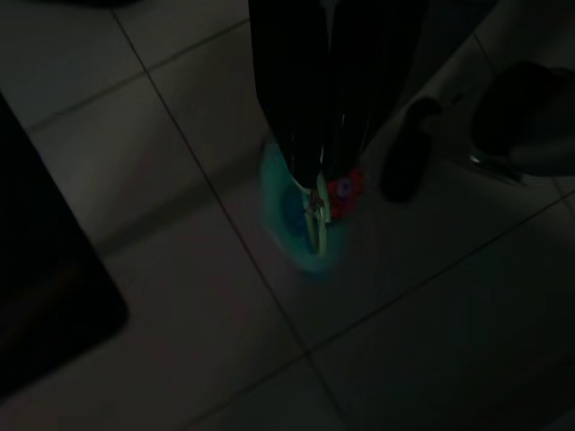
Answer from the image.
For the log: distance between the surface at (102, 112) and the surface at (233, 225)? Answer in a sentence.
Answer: The distance from the surface at (102, 112) to the surface at (233, 225) is 12in.
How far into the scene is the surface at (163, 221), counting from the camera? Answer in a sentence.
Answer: From the look of it, the surface at (163, 221) is 25in from the camera.
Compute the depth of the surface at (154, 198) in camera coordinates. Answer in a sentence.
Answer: In this image, the depth of the surface at (154, 198) is roughly 25in.
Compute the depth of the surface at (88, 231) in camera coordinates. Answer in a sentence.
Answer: The surface at (88, 231) appears at a camera distance of 25in.
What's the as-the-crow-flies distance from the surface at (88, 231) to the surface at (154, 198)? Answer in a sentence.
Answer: In the real scene, the surface at (88, 231) and the surface at (154, 198) are separated by 5in, point to point.
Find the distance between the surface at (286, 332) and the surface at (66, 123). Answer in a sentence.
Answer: From the surface at (286, 332) to the surface at (66, 123) it is 21in.
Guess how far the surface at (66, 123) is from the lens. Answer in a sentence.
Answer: The distance between the lens and the surface at (66, 123) is 25in.
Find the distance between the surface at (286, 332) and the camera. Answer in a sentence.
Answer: Looking through the camera, the surface at (286, 332) is about 26in away.
